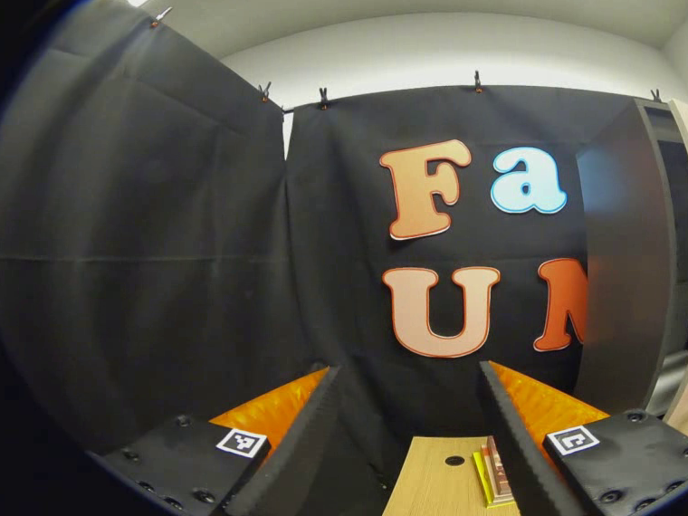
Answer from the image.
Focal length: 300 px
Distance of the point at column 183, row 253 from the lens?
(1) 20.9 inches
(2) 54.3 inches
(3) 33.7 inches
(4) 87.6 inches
(1)
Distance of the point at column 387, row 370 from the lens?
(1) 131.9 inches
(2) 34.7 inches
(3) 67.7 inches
(2)
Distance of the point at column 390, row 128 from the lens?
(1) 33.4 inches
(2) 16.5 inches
(1)
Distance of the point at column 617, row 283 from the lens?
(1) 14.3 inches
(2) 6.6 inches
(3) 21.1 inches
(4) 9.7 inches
(1)
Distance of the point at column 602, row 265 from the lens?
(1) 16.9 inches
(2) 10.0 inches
(1)
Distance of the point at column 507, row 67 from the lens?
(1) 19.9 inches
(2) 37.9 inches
(2)
